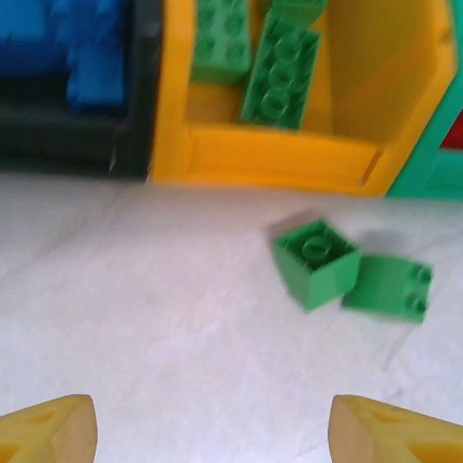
1. Going from the top of the image toward the bottom, which do you get to later: the green slope brick at pixel (x=276, y=96) or the green lego at pixel (x=317, y=260)?
The green lego.
2. Is the pixel column number of the orange-yellow container at pixel (x=386, y=63) higher than that of the image's centre column?
Yes.
